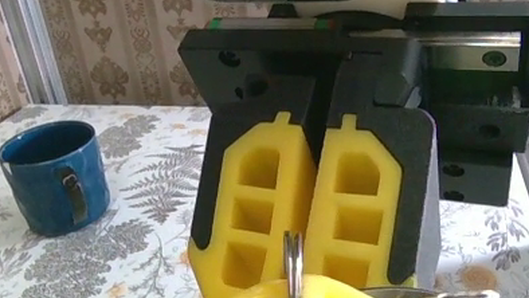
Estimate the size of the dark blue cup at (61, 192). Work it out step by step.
Real span ≈ 11.5 cm
Opposite edges: (39, 125), (74, 230)
Span in pixels = sqrt((74 - 39)^2 + (230 - 125)^2) = 111 px
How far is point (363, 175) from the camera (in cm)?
12.6
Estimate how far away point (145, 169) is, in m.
0.610
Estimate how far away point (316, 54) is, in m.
0.140
